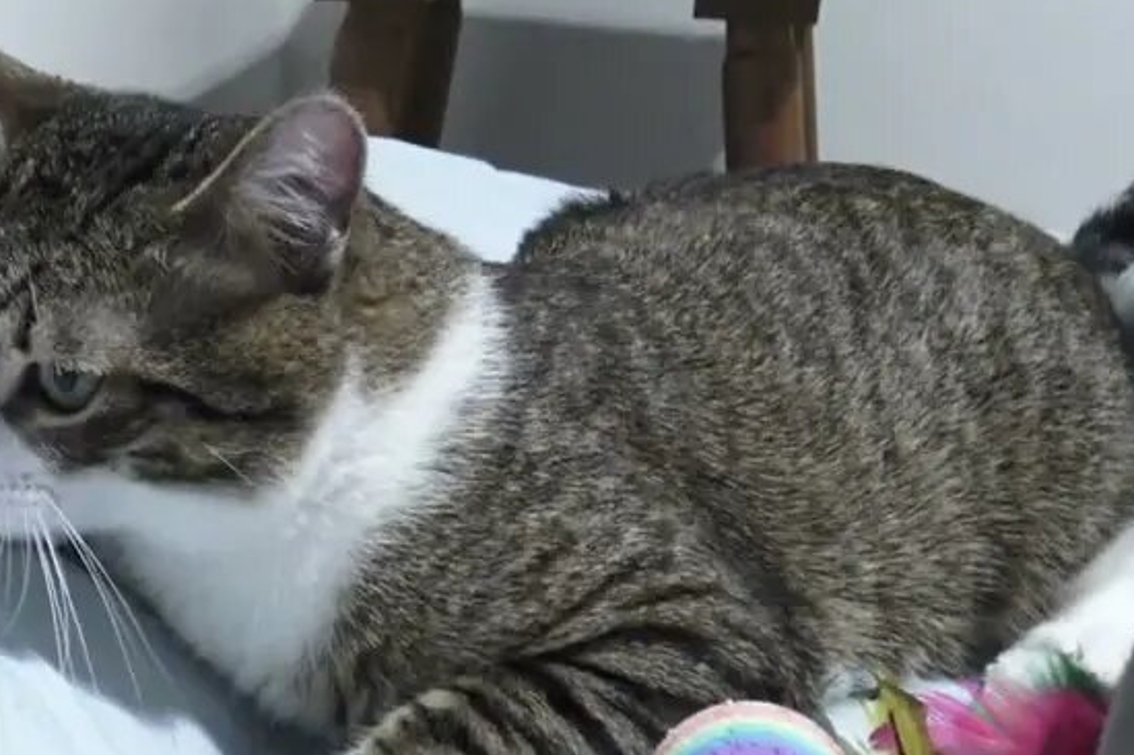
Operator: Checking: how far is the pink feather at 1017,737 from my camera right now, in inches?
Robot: About 26.5 inches
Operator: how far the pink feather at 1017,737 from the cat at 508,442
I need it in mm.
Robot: About 160 millimetres
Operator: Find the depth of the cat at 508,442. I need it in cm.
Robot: About 71.2 centimetres
